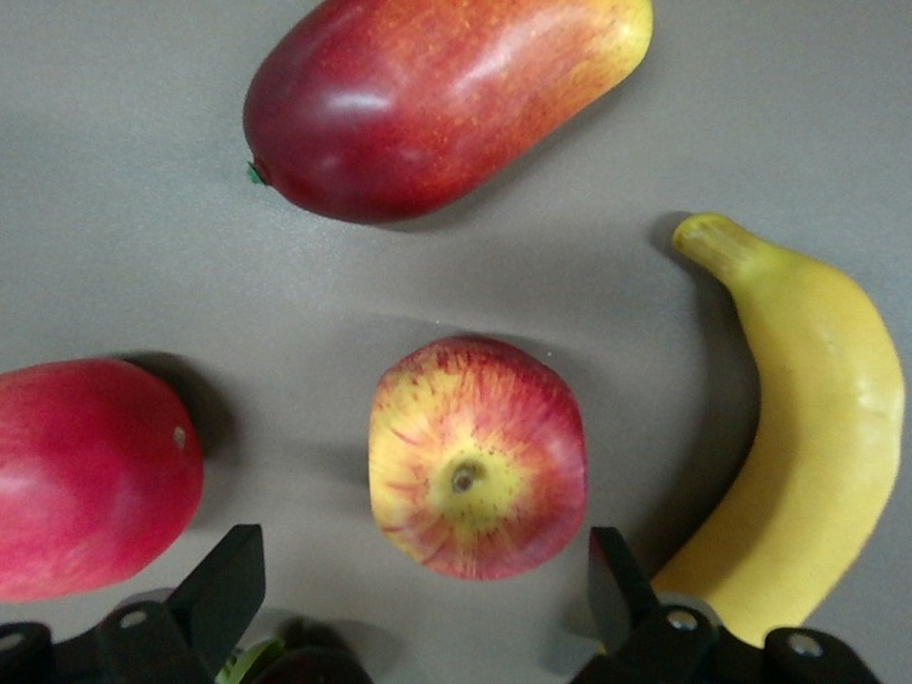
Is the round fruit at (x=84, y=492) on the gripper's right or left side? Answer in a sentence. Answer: From the hand's current position, the round fruit at (x=84, y=492) is to the left.
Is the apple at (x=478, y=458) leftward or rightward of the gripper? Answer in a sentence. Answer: To grasp the apple at (x=478, y=458), the jaws have to slide right.
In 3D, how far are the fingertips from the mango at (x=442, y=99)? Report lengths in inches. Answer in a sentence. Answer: From the end effector fingertips to the mango at (x=442, y=99) it is 5.0 inches.
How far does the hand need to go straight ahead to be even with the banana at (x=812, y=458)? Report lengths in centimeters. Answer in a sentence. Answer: Ignoring sideways offset, the banana at (x=812, y=458) is ahead of the fingertips along the gripper's axis by 1.4 centimeters.
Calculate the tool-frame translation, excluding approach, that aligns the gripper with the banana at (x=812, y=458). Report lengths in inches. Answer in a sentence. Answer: The sideways and vertical offset from the gripper's axis to the banana at (x=812, y=458) is 4.9 inches right and 1.0 inches up.
